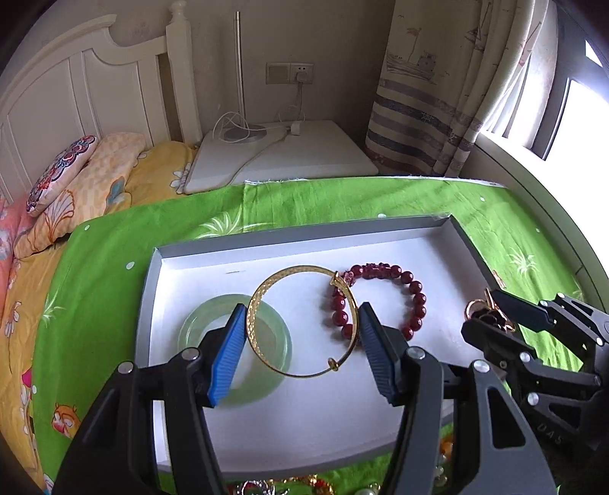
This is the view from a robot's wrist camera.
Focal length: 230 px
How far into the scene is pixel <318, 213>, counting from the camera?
250mm

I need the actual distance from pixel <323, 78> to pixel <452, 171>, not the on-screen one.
598mm

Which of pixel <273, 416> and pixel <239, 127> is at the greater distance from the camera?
pixel <239, 127>

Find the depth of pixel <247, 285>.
185mm

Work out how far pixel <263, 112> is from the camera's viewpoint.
775mm

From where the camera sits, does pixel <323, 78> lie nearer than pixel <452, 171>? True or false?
false

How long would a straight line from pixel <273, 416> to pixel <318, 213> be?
197mm

